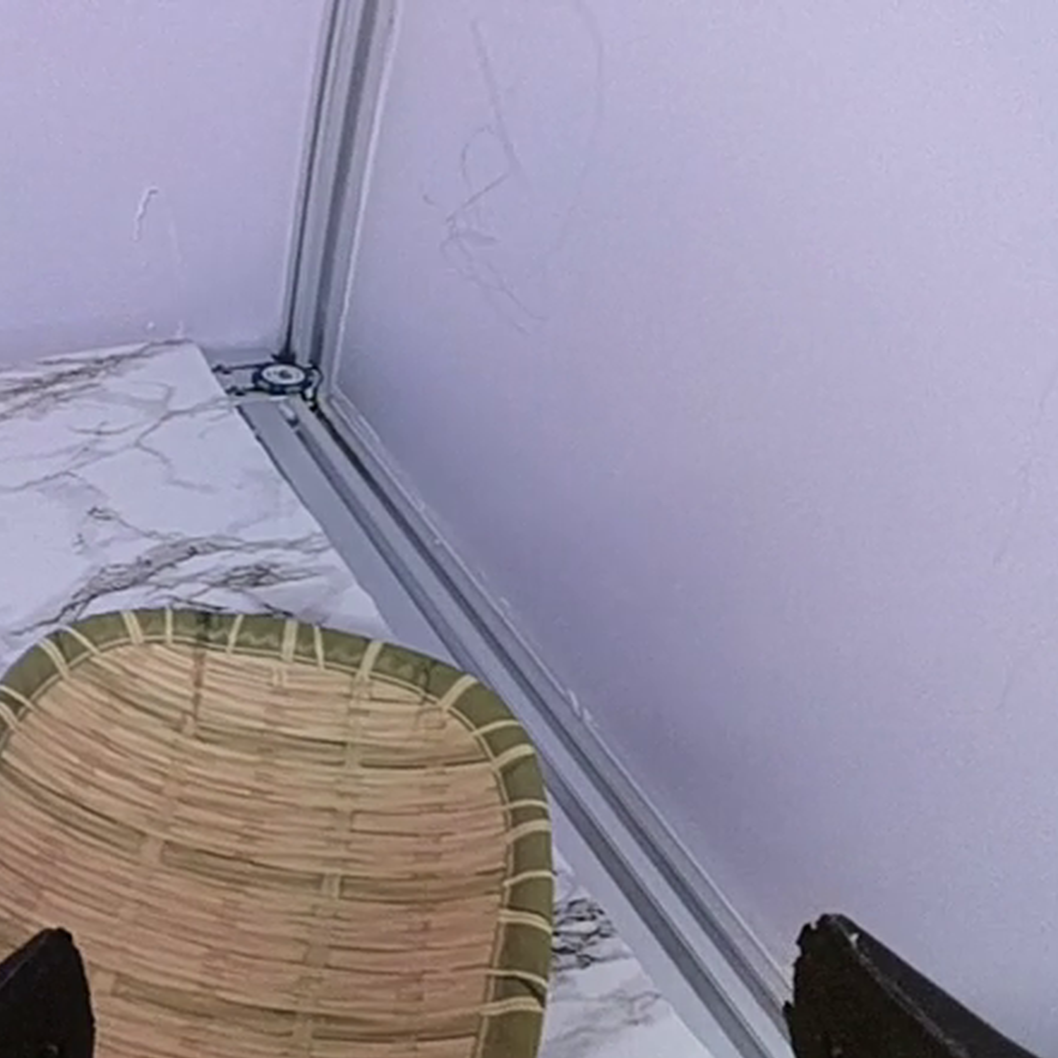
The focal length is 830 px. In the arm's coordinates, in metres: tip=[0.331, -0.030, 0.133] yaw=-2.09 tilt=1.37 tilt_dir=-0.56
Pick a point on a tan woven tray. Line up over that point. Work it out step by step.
Tan woven tray: pixel (238, 891)
Spot straight below the gripper: below the image
Gap right in the image ≈ -0.035 m
Gap up in the image ≈ 0.074 m
Image right, in the arm's axes = (cos(yaw), sin(yaw)) = (cos(-2.09), sin(-2.09)) = (-0.496, -0.868)
Image up, in the arm's axes = (-sin(yaw), cos(yaw)) = (0.868, -0.496)
Move = gap right × image right + gap up × image up = -0.035 × (-0.496, -0.868) + 0.074 × (0.868, -0.496) = (0.082, -0.006) m
New position = tip + move = (0.331, -0.030) + (0.082, -0.006) = (0.413, -0.036) m
Distance to move = √(0.082² + (-0.006)²) = 0.082 m
Already lined up (within 0.02 m)? 0.082 ≥ 0.02, so no
